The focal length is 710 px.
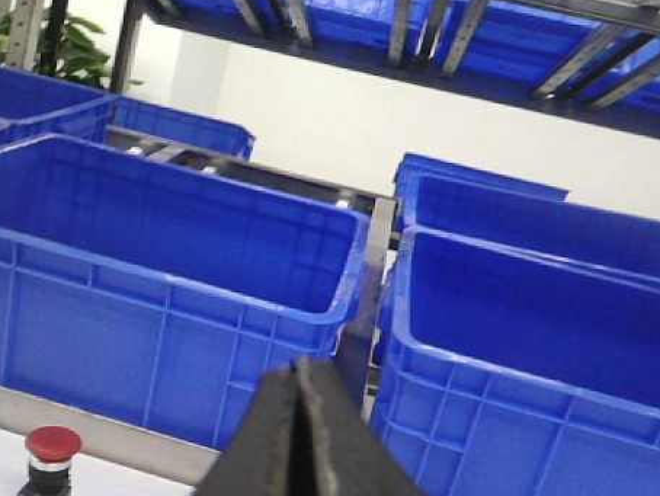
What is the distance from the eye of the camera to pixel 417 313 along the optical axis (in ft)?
2.95

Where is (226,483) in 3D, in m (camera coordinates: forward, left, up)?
(0.080, 0.012, -0.026)

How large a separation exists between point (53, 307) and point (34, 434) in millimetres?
139

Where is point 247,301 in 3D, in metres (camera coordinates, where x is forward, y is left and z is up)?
(0.581, 0.067, -0.044)

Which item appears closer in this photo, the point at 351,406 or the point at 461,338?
the point at 351,406

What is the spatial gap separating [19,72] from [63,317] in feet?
2.49

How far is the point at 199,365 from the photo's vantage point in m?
0.61

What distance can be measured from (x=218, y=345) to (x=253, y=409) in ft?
1.68

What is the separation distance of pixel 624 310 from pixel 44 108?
0.95m

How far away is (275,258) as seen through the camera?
2.914ft

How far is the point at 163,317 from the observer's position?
59.7 centimetres

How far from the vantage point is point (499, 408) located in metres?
0.58

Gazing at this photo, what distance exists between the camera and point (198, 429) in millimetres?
630

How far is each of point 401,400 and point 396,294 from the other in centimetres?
10.7

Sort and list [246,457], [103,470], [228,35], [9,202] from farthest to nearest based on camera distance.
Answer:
[228,35] → [9,202] → [103,470] → [246,457]

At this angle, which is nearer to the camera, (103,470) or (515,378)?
(515,378)

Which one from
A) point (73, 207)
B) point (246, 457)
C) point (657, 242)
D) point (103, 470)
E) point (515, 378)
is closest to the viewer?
point (246, 457)

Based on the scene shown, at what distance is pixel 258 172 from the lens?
1517 millimetres

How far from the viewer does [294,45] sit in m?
2.42

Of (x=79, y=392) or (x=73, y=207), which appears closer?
(x=79, y=392)

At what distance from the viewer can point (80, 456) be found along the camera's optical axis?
62.5 centimetres

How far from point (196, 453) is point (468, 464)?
0.23m

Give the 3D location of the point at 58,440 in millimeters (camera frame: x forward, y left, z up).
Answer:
(501, 191, -135)
